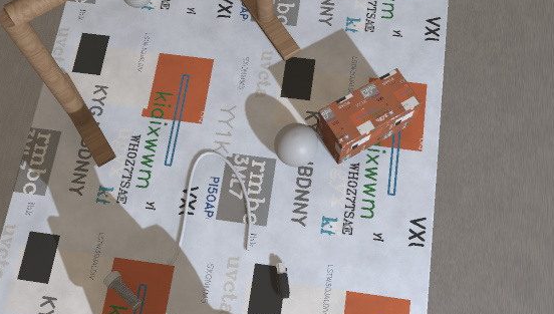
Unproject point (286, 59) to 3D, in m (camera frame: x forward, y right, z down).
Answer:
(1.017, 0.014, -0.149)

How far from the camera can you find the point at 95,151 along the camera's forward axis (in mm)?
957

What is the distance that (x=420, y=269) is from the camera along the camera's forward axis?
908 millimetres

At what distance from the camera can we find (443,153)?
1657mm

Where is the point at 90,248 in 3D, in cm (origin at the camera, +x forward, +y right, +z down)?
(92.0, -26.3, 12.9)

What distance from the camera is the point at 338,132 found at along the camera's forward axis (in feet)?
2.948

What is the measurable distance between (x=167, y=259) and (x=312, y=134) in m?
0.267

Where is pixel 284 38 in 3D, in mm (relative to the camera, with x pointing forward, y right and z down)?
(1021, 11, -182)

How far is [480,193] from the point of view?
162.1cm

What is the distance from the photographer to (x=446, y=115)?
1.693 metres

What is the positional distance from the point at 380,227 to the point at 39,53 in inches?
19.85

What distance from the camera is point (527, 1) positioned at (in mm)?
1807

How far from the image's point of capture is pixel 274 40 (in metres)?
1.019

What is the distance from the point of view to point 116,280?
88.6 centimetres

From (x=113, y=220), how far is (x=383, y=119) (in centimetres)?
40.4
